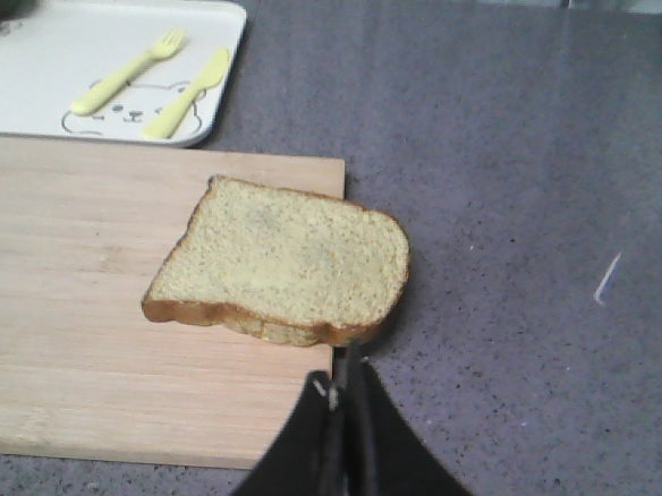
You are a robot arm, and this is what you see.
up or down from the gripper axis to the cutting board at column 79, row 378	down
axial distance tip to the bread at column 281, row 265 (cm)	21.1
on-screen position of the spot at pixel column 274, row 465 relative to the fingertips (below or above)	below
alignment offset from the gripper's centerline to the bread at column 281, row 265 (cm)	3.5 left, then 4.9 down
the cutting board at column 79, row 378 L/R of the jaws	left
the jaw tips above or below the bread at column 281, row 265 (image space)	below
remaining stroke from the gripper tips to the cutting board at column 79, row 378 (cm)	15.5
